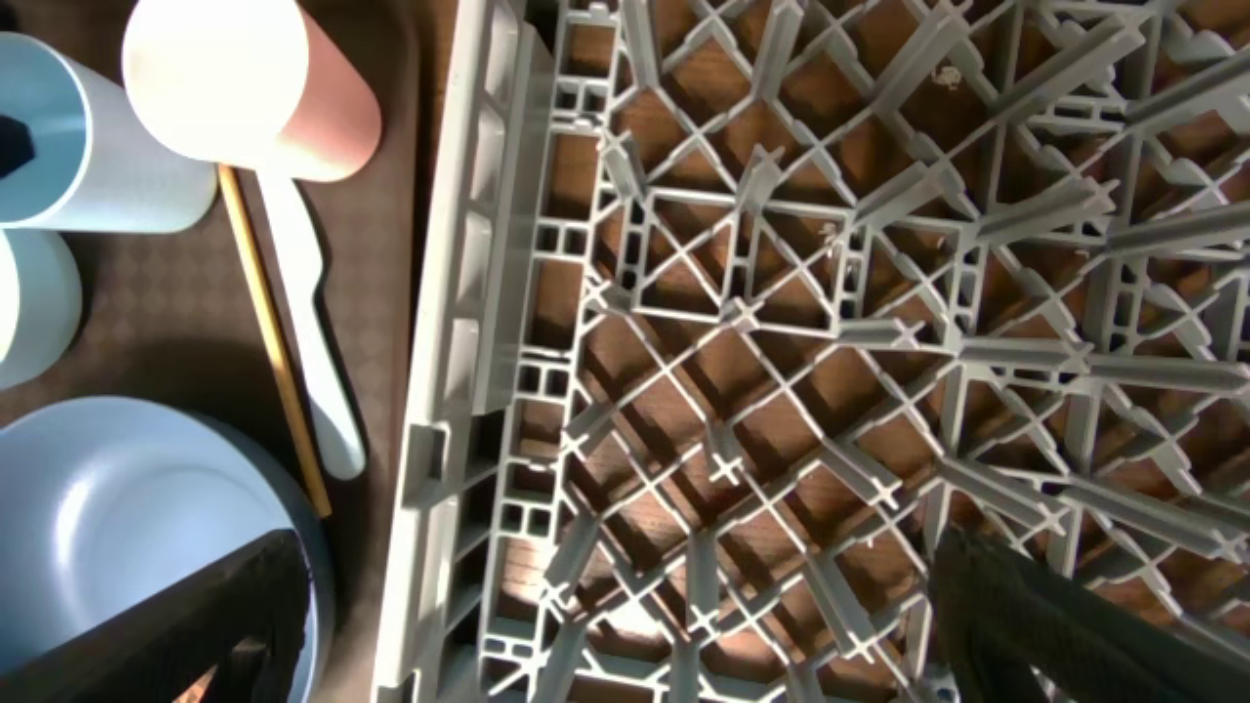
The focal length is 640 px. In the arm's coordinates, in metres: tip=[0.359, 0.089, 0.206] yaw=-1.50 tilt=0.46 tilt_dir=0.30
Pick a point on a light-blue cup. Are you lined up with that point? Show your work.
Light-blue cup: at (102, 182)
Spot straight below the gripper: (668, 428)
Error right in the image ≈ -0.229 m
Error up in the image ≈ 0.102 m
Image right, in the arm's axes = (cos(yaw), sin(yaw)) = (cos(-1.50), sin(-1.50)) = (0.071, -0.997)
Image up, in the arm's axes = (-sin(yaw), cos(yaw)) = (0.997, 0.071)
Move = error right * image right + error up * image up = -0.229 * (0.071, -0.997) + 0.102 * (0.997, 0.071) = (0.085, 0.236) m
Goal = tip + move = (0.359, 0.089) + (0.085, 0.236) = (0.444, 0.325) m
Distance to move = sqrt(0.085^2 + 0.236^2) = 0.251 m
Lined up (within 0.02 m)? 0.251 >= 0.02, so no
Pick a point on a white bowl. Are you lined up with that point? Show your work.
White bowl: at (41, 289)
Spot straight below the gripper: (668, 428)
Error right in the image ≈ -0.312 m
Error up in the image ≈ 0.064 m
Image right, in the arm's axes = (cos(yaw), sin(yaw)) = (cos(-1.50), sin(-1.50)) = (0.071, -0.997)
Image up, in the arm's axes = (-sin(yaw), cos(yaw)) = (0.997, 0.071)
Move = error right * image right + error up * image up = -0.312 * (0.071, -0.997) + 0.064 * (0.997, 0.071) = (0.042, 0.316) m
Goal = tip + move = (0.359, 0.089) + (0.042, 0.316) = (0.401, 0.405) m
Distance to move = sqrt(0.042^2 + 0.316^2) = 0.319 m
Lined up (within 0.02 m)? 0.319 >= 0.02, so no
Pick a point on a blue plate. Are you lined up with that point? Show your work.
Blue plate: at (141, 489)
Spot straight below the gripper: (668, 428)
Error right in the image ≈ -0.277 m
Error up in the image ≈ -0.039 m
Image right, in the arm's axes = (cos(yaw), sin(yaw)) = (cos(-1.50), sin(-1.50)) = (0.071, -0.997)
Image up, in the arm's axes = (-sin(yaw), cos(yaw)) = (0.997, 0.071)
Move = error right * image right + error up * image up = -0.277 * (0.071, -0.997) + (-0.039) * (0.997, 0.071) = (-0.059, 0.273) m
Goal = tip + move = (0.359, 0.089) + (-0.059, 0.273) = (0.300, 0.362) m
Distance to move = sqrt((-0.059)^2 + 0.273^2) = 0.279 m
Lined up (within 0.02 m)? 0.279 >= 0.02, so no
